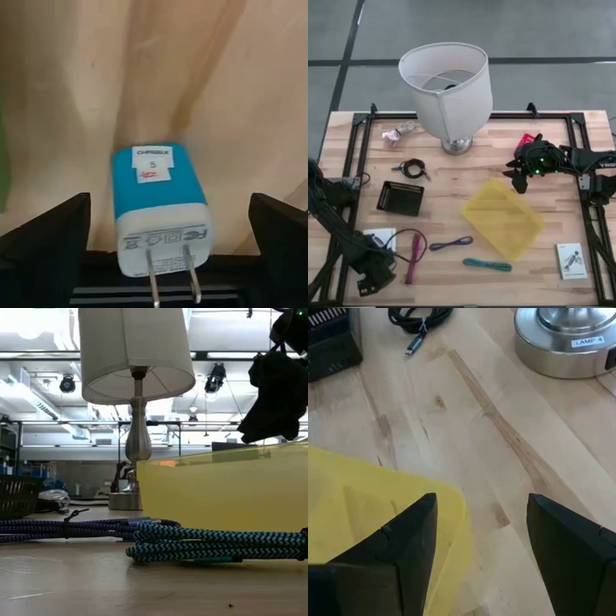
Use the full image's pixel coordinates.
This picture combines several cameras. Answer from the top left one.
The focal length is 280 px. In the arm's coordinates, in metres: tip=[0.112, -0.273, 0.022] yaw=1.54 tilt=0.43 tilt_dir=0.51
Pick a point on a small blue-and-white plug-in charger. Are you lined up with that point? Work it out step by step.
Small blue-and-white plug-in charger: pixel (158, 207)
Where the gripper would land: (172, 204)
Gap right in the image ≈ -0.011 m
Gap up in the image ≈ 0.019 m
Image right, in the arm's axes = (cos(yaw), sin(yaw)) = (cos(1.54), sin(1.54)) = (0.031, 1.000)
Image up, in the arm's axes = (-sin(yaw), cos(yaw)) = (-1.000, 0.031)
Move = gap right × image right + gap up × image up = -0.011 × (0.031, 1.000) + 0.019 × (-1.000, 0.031) = (-0.019, -0.010) m
New position = tip + move = (0.112, -0.273) + (-0.019, -0.010) = (0.093, -0.283) m
Length of the move = √((-0.019)² + (-0.010)²) = 0.021 m
Lined up (within 0.02 m)? 0.021 ≥ 0.02, so no
